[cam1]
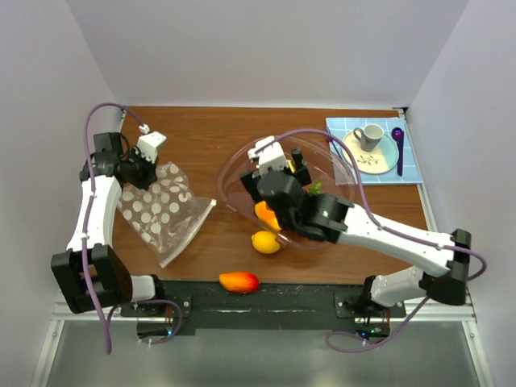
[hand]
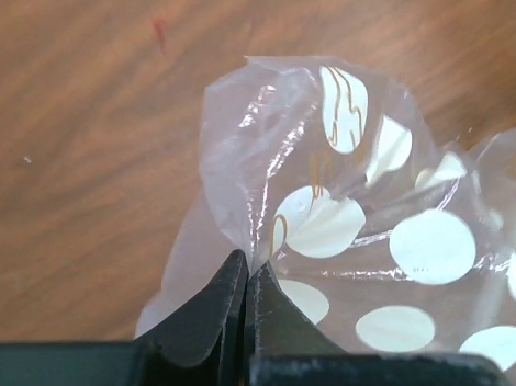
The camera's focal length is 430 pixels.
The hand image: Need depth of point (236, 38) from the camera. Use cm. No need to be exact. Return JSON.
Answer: {"result_cm": 30}
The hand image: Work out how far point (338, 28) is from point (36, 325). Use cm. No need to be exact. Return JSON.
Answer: {"result_cm": 31}
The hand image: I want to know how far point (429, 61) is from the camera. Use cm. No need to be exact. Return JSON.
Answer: {"result_cm": 28}
